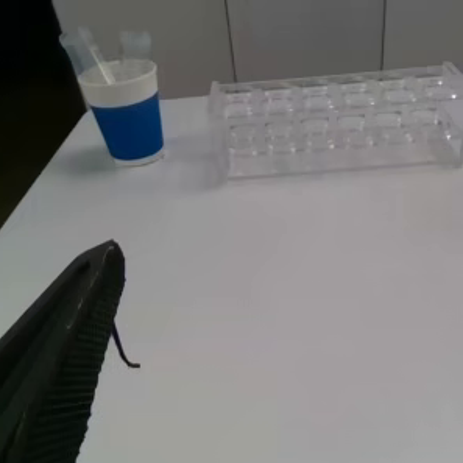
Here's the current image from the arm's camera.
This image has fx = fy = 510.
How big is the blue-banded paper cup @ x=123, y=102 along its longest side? Roughly 10.8 cm
